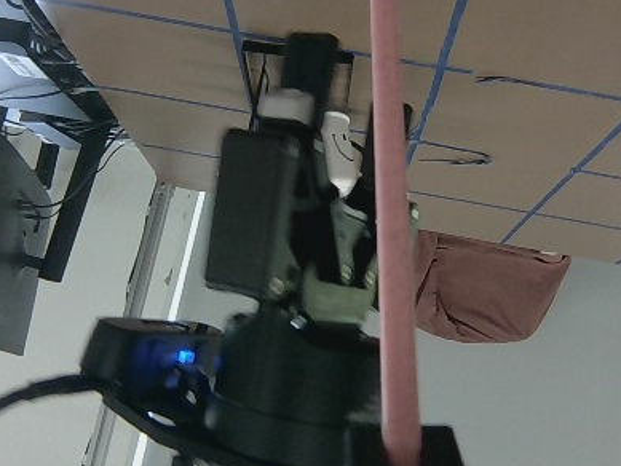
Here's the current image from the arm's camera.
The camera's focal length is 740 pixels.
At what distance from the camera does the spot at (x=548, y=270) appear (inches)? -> Looks like 93.1 inches.
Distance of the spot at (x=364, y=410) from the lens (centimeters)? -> 30.4 centimeters.
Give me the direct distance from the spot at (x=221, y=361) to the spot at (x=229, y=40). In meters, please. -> They're about 0.634 meters apart.
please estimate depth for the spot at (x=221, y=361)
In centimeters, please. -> 30.7 centimeters from the camera.
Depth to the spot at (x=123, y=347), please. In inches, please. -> I'd say 13.0 inches.
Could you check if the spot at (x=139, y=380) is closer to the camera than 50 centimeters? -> yes
